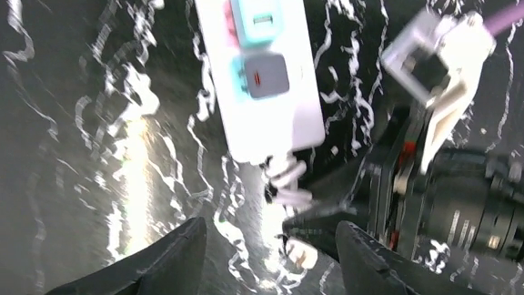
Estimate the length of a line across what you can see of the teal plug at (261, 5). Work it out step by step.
Real span: about 3.0 cm
Endpoints: (233, 12), (279, 2)
Span in the image = sqrt((279 - 233)^2 + (12 - 2)^2) = 47 px
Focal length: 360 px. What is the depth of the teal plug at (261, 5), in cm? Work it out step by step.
Distance = focal length * real span / span in the image = 360 * 3.0 / 47 = 23.0 cm
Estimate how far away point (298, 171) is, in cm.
29.7
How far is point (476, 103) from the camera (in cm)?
34.3
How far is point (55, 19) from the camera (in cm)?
26.5
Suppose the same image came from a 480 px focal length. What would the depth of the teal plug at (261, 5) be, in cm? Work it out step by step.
Distance = focal length * real span / span in the image = 480 * 3.0 / 47 = 30.6 cm
